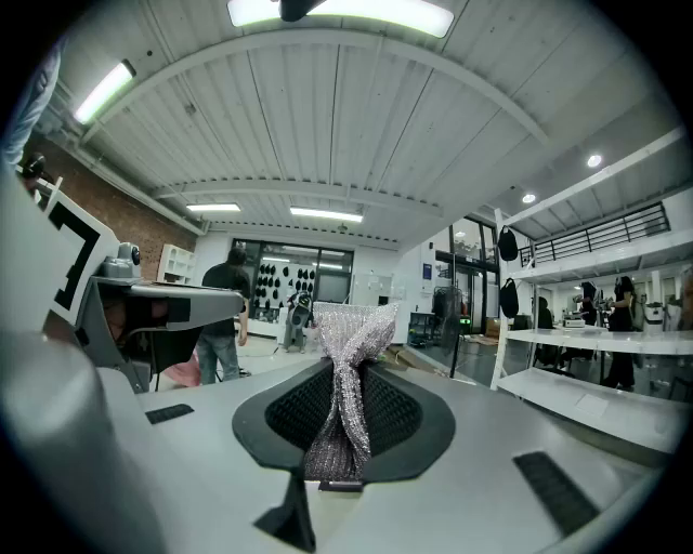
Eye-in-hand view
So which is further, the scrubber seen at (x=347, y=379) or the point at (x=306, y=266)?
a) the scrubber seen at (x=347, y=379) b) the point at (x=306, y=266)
b)
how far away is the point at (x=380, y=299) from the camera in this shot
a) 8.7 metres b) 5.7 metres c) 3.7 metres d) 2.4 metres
c)
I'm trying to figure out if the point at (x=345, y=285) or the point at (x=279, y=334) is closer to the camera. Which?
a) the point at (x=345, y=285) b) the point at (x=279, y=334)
b)
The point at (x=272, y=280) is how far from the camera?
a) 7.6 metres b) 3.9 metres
b)
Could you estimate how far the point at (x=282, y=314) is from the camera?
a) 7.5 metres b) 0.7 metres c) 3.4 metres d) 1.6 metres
c)
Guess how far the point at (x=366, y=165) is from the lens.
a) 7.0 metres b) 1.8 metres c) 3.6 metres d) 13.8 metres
b)
